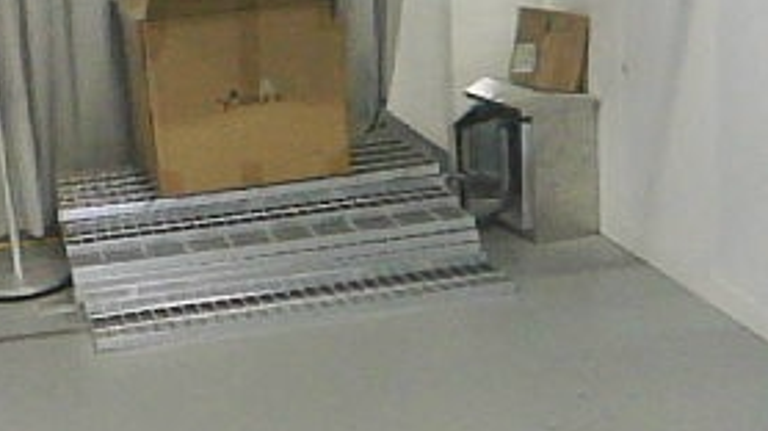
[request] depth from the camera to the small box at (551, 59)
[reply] 3.40 m
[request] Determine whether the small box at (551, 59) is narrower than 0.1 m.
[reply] No
